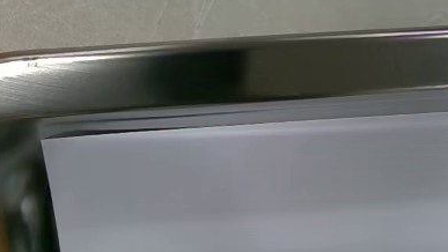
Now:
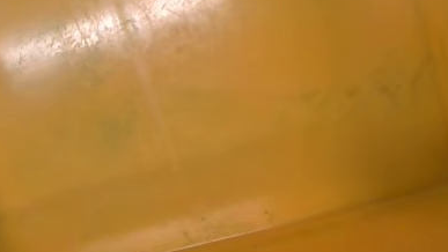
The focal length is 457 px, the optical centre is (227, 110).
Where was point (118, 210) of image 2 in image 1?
out of view
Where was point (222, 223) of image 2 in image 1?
out of view
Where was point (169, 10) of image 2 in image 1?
out of view
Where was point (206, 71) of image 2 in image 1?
out of view
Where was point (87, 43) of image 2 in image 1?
out of view
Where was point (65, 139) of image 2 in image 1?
out of view
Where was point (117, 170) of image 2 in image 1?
out of view
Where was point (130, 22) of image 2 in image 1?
out of view
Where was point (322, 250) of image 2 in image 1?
out of view
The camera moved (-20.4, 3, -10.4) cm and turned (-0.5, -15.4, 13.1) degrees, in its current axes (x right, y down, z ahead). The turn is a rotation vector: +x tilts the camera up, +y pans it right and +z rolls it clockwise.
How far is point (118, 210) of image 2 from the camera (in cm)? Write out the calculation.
Match in image 1: out of view, so can't triangulate
Estimated depth ≈ 27.9 cm
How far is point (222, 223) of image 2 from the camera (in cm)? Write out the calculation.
Match in image 1: out of view, so can't triangulate
Estimated depth ≈ 27.0 cm
